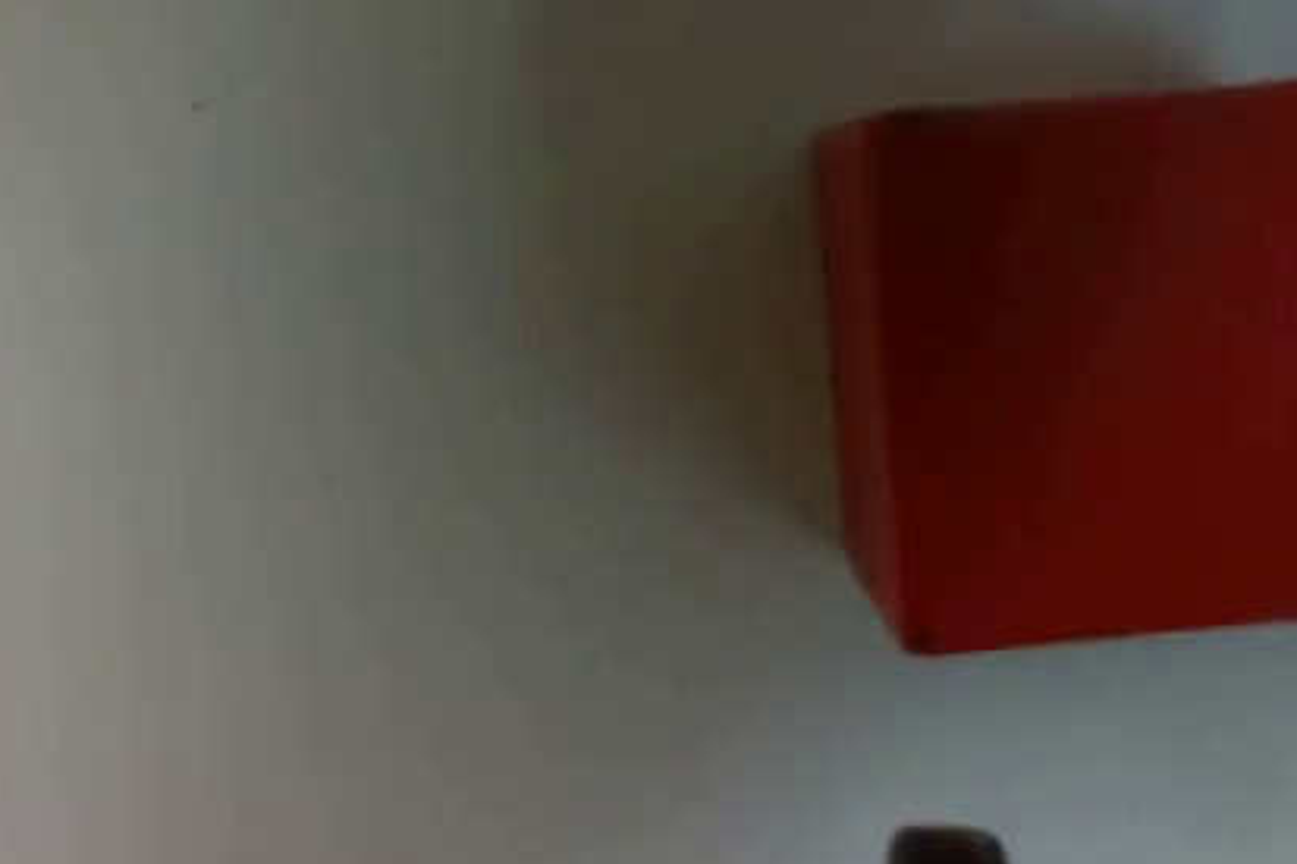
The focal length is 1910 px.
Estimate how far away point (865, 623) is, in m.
0.229
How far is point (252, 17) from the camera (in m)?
0.218
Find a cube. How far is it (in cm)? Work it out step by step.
Location: (1128, 369)
Edge pixels: (1105, 97), (1149, 633)
Apparent size = √((1149 − 1105)² + (633 − 97)²) = 538 px
Physical size ≈ 5.0 cm
Distance from the camera = focal length × physical size / apparent size = 1910 × 5.0 / 538 = 17.8 cm
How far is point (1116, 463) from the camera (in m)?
0.177
